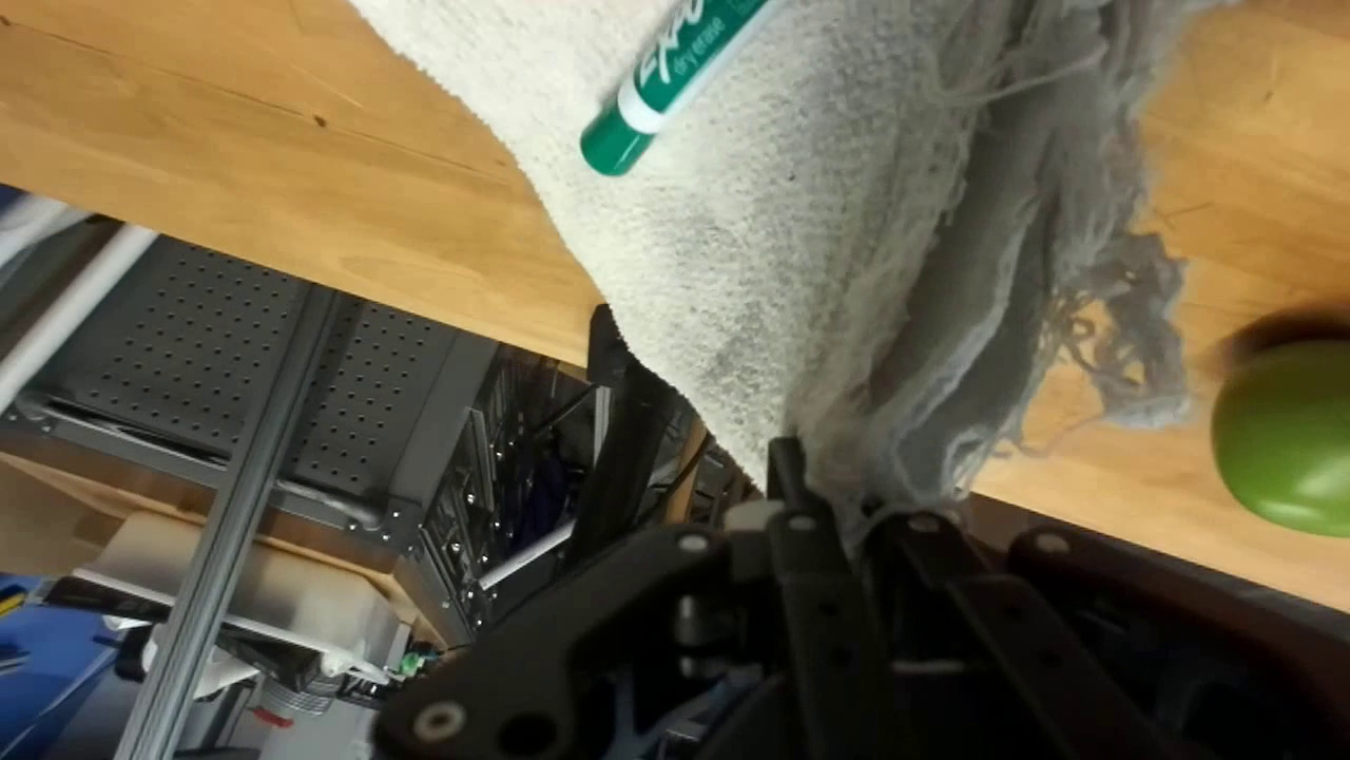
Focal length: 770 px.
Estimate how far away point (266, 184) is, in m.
0.38
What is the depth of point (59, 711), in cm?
191.8
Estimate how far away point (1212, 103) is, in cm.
20.3
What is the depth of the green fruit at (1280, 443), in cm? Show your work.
Real span ≈ 6.0 cm
Opposite edges: (1280, 346), (1280, 524)
Span in the image = 524 - 346 = 178 px
Distance from the camera = focal length * real span / span in the image = 770 * 6.0 / 178 = 26.0 cm
